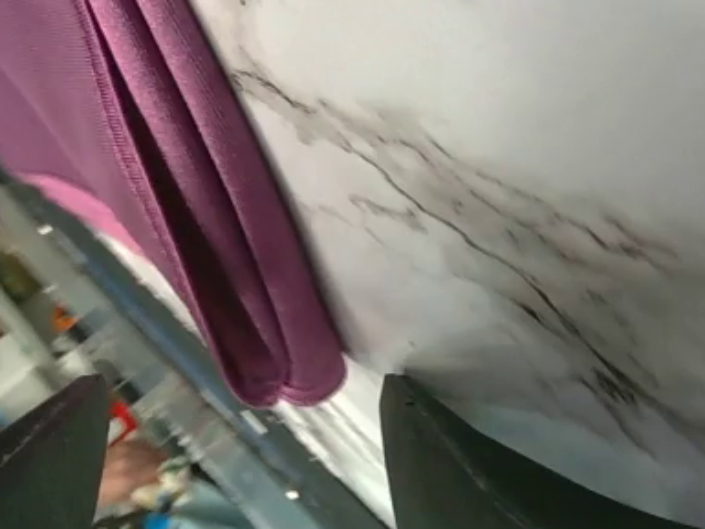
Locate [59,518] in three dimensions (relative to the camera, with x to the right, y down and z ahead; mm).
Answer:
(-48, 41, 111)

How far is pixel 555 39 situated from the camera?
6.5 centimetres

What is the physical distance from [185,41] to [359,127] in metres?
0.03

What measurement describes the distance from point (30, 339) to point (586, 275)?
2.44 metres

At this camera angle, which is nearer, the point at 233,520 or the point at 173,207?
the point at 173,207

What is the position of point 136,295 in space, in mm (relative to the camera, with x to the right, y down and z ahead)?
(-116, 17, 375)

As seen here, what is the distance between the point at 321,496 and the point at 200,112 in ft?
0.84

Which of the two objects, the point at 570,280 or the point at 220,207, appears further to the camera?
the point at 220,207

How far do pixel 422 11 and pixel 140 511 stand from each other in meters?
0.97

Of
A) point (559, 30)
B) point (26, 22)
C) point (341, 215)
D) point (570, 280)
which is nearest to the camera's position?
point (559, 30)

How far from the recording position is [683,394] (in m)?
0.08

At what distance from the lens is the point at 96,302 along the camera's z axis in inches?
21.27

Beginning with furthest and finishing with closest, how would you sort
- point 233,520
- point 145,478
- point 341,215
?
point 233,520 > point 145,478 > point 341,215

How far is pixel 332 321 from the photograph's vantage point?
158mm

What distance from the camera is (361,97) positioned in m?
0.09

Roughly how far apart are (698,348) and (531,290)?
0.83 inches

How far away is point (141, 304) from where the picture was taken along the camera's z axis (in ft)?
1.25

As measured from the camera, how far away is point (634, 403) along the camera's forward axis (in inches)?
3.64

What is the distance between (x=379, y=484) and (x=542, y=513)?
0.15 m

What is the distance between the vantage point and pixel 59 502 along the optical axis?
11.1 cm

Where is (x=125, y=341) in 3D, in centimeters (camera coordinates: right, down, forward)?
(-18.2, 6.2, 56.0)

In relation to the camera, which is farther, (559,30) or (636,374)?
(636,374)

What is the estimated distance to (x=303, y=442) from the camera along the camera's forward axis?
0.28m
